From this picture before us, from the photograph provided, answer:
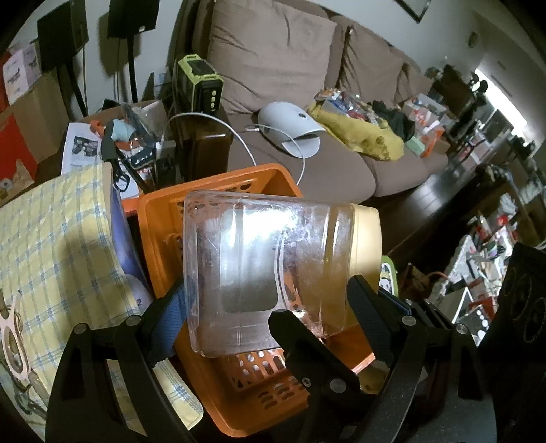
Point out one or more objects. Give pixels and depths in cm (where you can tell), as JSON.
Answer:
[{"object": "yellow checked cloth", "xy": [54, 245]}, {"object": "clear plastic jar", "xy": [259, 252]}, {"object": "brown sofa", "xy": [311, 164], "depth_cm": 62.3}, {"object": "orange basket", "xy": [160, 217], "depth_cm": 29.4}]

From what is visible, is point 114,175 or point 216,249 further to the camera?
point 114,175

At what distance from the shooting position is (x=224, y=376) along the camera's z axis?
23.3 centimetres

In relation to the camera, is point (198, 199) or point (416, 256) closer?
point (198, 199)

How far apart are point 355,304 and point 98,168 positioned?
347 mm

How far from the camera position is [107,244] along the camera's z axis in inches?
7.29

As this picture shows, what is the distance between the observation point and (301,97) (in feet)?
2.40

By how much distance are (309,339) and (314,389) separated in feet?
0.07

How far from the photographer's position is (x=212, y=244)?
3.72 inches

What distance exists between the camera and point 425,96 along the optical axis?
1089 mm

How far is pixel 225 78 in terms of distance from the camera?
22.17 inches

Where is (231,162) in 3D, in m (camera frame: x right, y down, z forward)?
(-0.105, -0.150, 0.534)

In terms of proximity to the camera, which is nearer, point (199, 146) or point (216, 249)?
point (216, 249)

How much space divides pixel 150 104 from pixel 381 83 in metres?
1.17

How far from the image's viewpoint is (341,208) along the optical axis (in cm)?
12.6

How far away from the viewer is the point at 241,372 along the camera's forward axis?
0.24 metres

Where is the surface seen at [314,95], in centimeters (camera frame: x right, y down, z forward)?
(18.0, -51.8, 76.0)

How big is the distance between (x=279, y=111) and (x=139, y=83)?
0.72 meters
